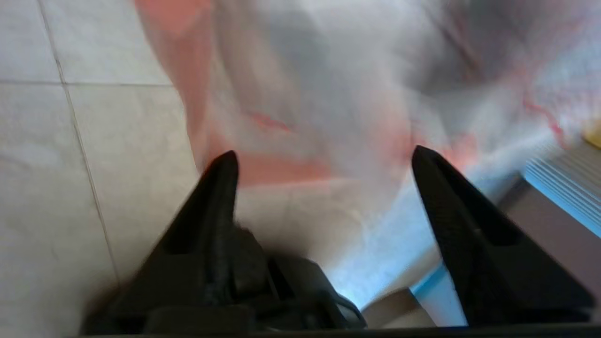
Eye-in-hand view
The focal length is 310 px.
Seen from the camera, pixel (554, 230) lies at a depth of 93 cm.
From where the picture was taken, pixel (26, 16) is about 26 cm away.
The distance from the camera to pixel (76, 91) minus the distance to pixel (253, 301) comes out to -15 cm.
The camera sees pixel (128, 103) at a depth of 35 cm.
